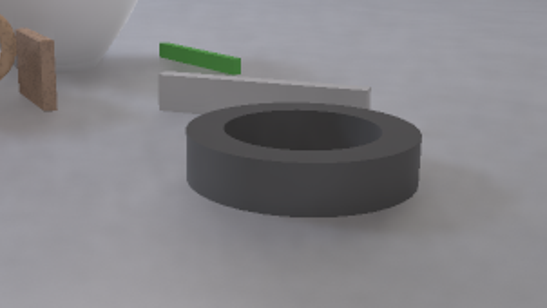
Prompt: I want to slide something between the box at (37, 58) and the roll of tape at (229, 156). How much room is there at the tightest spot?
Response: 5.6 inches

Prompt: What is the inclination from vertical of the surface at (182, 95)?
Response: 0 deg

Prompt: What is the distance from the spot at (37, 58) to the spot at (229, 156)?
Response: 8.6 inches

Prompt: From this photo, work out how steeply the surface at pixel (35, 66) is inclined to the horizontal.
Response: 90 deg

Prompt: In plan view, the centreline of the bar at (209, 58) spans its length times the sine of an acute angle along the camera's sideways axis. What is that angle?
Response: 42 deg

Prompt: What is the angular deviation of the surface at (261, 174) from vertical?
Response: 0 deg

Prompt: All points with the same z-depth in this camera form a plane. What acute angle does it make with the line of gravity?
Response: 17 deg

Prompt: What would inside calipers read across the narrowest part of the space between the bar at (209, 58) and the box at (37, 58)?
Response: 6.2 inches

